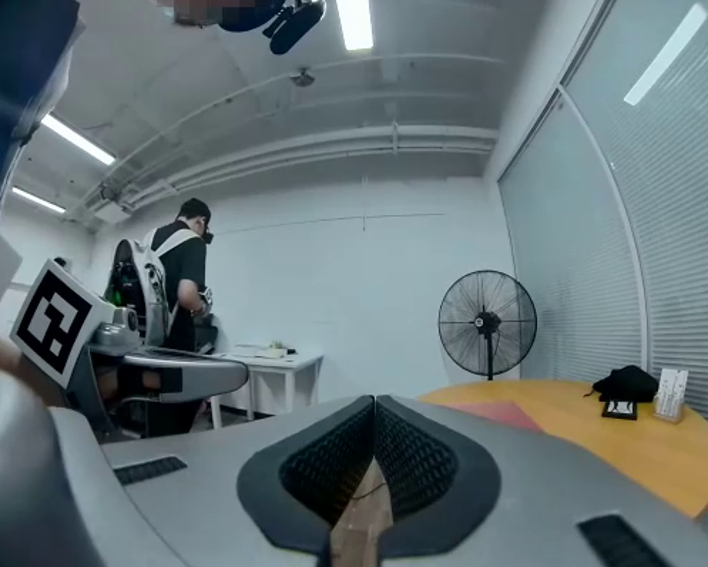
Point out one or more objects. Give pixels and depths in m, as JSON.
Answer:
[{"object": "standing fan", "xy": [487, 319], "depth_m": 1.352}]

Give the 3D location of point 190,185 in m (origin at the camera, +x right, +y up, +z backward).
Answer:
(-2.073, 1.224, -2.298)

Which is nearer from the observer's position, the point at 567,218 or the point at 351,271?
the point at 567,218

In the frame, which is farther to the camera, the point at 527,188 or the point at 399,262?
the point at 399,262

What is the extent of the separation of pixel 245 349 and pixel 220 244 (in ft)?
4.751

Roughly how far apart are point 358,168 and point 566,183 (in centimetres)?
201.1

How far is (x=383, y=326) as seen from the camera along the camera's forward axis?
189.3 centimetres

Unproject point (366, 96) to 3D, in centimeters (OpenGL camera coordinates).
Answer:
(8.1, 188.1, -179.4)

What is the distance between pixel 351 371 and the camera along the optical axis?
1872 mm

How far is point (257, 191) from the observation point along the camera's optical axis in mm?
2543

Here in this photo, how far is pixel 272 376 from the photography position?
203.1cm

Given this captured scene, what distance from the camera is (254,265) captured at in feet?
7.562

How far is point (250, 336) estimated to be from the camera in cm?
214.0

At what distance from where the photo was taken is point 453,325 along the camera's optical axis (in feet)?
4.865

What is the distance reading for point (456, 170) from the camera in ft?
6.811

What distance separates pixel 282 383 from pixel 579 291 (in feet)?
8.078

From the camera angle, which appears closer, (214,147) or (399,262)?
(399,262)

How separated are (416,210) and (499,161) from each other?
0.923 meters
